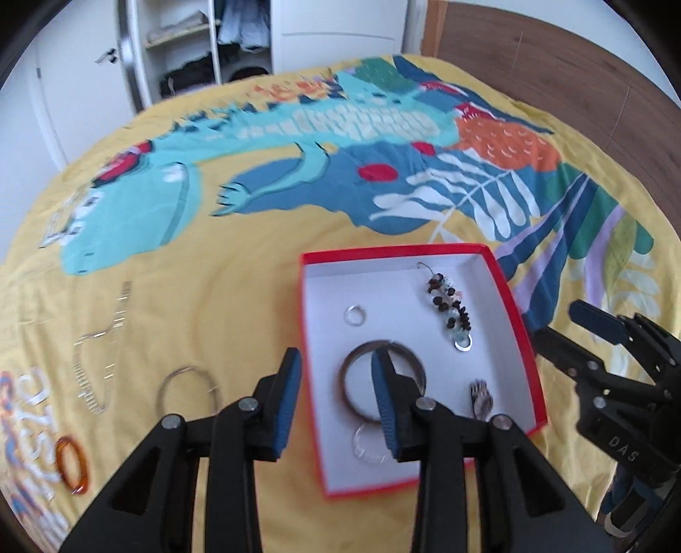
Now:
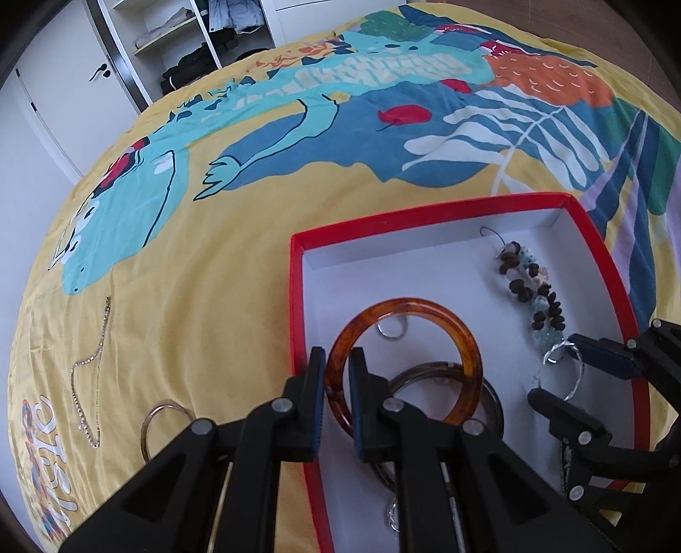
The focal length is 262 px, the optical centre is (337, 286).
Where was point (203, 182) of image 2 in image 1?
[216, 201]
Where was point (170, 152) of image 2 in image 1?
[179, 164]
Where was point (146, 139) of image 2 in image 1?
[150, 143]
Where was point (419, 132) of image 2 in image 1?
[386, 189]
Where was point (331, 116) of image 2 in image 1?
[322, 166]
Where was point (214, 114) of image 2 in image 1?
[219, 136]
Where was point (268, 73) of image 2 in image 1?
[268, 105]
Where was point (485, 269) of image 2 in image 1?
[418, 288]
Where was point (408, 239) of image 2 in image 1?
[369, 267]
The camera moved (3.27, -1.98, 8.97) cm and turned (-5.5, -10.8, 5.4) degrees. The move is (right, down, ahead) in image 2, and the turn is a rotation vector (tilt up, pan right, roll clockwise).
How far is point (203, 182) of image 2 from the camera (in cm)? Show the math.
Same point in image 1: (216, 201)
Lens distortion: too large to triangulate
Depth by eye ≈ 24.8 cm
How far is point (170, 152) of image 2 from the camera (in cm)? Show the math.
Same point in image 1: (179, 164)
Lens distortion: too large to triangulate
Depth by eye ≈ 32.6 cm
